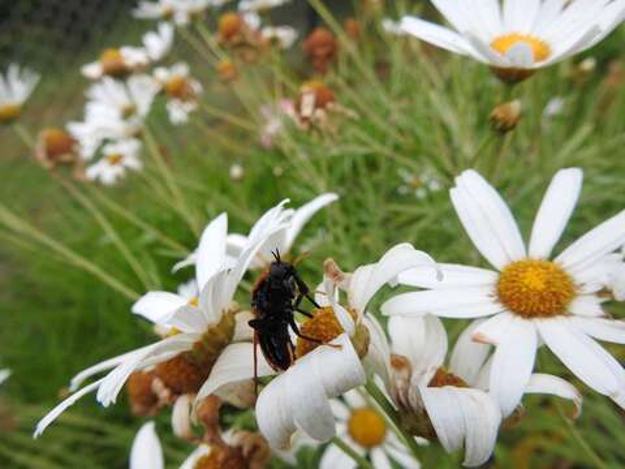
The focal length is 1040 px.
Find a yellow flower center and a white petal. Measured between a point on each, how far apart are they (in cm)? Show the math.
Yellow flower center: pixel (195, 360), depth ≈ 15.5 cm
White petal: pixel (444, 302), depth ≈ 15.2 cm
Difference in the image plane ≈ 3.8 cm
Depth difference = 15.5 − 15.2 = 0.3 cm
Total distance = √(difference in the image plane² + depth difference²) = √(3.8² + 0.3²) = 3.8 cm
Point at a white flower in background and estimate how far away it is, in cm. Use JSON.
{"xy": [192, 332], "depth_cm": 15.3}
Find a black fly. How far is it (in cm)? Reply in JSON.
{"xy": [277, 313], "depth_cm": 14.2}
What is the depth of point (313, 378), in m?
0.131
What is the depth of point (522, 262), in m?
0.170
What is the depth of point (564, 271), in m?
0.165
